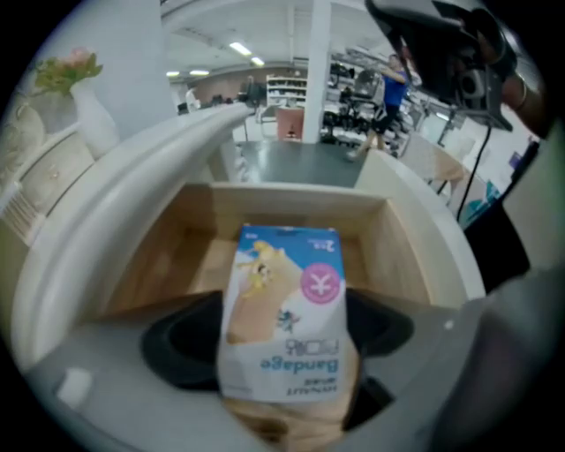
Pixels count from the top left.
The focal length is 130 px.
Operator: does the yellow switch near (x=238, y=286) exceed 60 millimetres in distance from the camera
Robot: no yellow switch in view
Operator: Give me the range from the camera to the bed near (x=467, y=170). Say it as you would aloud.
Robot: not in this picture
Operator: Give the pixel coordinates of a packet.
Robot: (x=287, y=292)
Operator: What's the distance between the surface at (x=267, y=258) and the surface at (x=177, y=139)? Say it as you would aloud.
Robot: one hundred one millimetres
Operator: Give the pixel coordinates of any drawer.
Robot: (x=168, y=264)
